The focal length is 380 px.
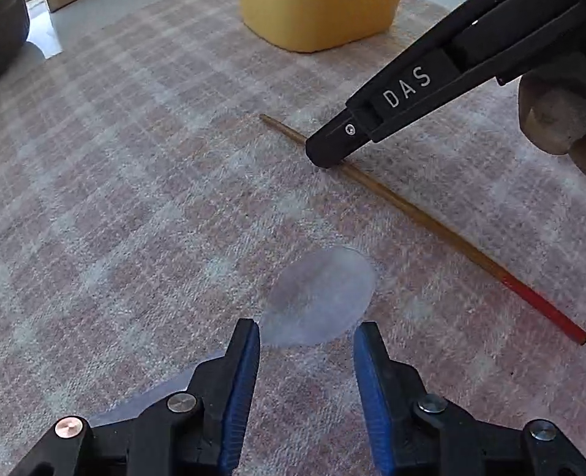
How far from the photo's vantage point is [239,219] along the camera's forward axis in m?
0.182

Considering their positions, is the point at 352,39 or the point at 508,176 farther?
the point at 352,39

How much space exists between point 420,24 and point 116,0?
0.316 meters

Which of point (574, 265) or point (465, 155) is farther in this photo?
point (465, 155)

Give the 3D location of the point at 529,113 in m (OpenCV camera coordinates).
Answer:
(0.080, -0.043, 0.106)

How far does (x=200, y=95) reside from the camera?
22.8 centimetres

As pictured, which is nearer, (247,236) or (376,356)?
(376,356)

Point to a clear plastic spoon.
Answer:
[319,293]

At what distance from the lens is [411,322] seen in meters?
0.159

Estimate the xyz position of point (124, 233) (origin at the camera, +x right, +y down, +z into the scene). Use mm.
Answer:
(-84, -2, 175)

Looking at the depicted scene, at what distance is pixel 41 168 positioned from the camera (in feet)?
0.639

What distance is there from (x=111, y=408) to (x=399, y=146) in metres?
0.201

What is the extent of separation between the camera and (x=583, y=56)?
0.073 metres

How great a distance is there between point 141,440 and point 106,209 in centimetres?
14.7

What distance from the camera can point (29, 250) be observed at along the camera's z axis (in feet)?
0.549

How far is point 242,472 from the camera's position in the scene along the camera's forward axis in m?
0.125

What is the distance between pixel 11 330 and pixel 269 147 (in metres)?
0.169

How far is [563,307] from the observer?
16.1cm
